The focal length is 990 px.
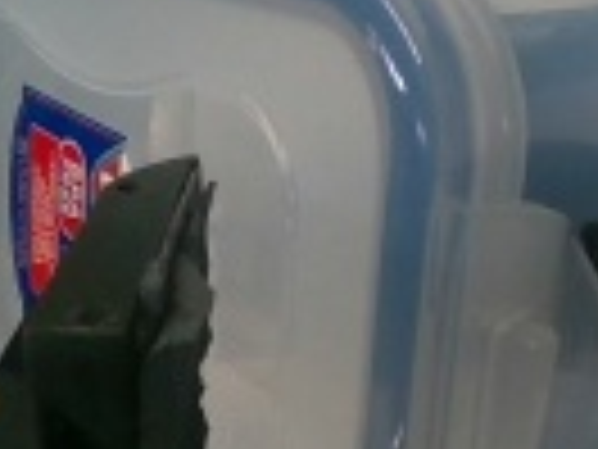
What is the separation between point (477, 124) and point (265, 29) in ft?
0.074

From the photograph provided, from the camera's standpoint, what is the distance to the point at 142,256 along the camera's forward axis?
0.258 feet

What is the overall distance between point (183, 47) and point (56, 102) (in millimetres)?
42

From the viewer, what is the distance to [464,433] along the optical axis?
81mm

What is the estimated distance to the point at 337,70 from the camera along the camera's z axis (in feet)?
0.258

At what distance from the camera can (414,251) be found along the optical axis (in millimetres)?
75

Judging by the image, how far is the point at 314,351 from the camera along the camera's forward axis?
84 millimetres

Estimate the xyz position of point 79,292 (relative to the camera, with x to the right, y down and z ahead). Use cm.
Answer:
(-1.6, 0.5, 7.4)

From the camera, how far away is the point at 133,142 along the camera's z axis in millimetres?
110

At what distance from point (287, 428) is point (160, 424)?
1.6 cm

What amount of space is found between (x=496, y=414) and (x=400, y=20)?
1.37 inches

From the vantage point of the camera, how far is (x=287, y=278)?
3.38 inches

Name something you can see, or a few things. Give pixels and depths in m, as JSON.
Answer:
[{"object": "container", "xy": [278, 92], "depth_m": 0.085}]

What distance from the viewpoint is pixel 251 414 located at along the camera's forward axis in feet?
0.302

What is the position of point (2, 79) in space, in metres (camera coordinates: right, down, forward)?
(-0.047, -0.023, 0.156)
